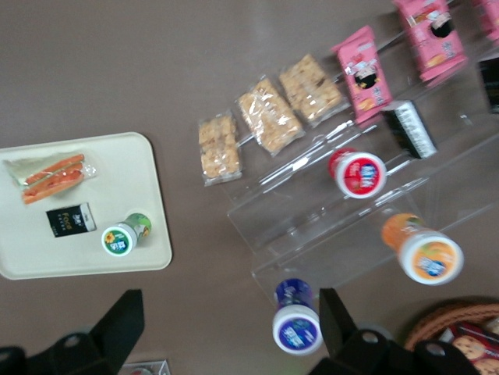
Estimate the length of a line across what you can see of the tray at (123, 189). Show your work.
Actual size ~ 27.5 cm
Opposite edges: (77, 139), (86, 274)
Size in the image = sqrt((86 - 77)**2 + (274 - 139)**2) = 135 px
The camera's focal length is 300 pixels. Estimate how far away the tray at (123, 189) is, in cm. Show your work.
Distance from the camera = focal length * actual size / size in the image = 300 * 27.5 / 135 = 61.1 cm
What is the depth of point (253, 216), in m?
0.56
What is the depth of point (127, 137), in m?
0.54
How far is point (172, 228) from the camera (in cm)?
57.7
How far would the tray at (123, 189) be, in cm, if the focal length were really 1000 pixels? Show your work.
Distance from the camera = focal length * actual size / size in the image = 1000 * 27.5 / 135 = 203.7 cm
